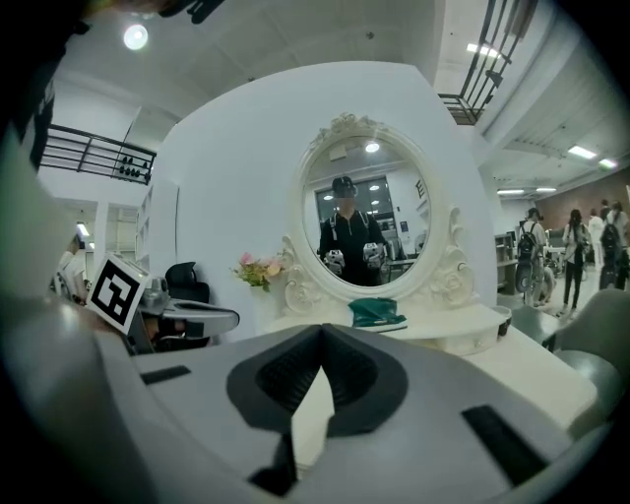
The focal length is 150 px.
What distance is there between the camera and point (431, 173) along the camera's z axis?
1.274ft

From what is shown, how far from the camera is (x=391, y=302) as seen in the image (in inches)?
16.18

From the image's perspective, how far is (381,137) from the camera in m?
0.450

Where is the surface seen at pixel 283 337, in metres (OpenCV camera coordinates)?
(-0.022, 0.054, 0.084)

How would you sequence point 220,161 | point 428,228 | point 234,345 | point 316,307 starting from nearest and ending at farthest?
point 234,345 < point 428,228 < point 316,307 < point 220,161

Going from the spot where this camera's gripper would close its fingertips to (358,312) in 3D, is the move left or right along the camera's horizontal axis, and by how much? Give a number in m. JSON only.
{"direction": "right", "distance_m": 0.121}

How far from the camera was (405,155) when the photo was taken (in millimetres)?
437

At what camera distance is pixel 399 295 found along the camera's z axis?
0.420m

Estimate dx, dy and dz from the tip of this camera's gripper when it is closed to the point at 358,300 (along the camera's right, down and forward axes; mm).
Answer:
(127, 95, 315)

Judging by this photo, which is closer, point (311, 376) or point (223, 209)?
point (311, 376)

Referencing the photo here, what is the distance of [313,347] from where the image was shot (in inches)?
3.58

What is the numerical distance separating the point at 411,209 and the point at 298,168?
452 mm

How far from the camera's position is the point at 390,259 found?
1.587 feet

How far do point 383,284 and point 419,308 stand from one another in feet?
0.474

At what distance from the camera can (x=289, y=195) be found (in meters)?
0.560

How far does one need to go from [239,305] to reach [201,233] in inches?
22.08

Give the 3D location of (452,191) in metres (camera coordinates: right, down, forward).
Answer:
(0.438, -0.195, 0.369)

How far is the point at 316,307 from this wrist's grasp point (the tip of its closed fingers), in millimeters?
455

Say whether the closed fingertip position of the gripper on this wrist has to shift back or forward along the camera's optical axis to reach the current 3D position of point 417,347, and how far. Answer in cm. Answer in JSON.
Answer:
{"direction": "back", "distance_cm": 4.4}

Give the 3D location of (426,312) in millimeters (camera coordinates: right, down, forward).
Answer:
(350, 199, 399)

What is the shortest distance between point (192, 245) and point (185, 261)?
183mm

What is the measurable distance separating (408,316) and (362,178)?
502 mm

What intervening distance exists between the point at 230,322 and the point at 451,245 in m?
0.577

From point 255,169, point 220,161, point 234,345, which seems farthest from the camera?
point 220,161

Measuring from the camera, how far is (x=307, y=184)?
1.899ft

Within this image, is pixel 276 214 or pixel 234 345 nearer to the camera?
pixel 234 345

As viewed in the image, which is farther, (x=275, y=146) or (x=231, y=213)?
(x=231, y=213)
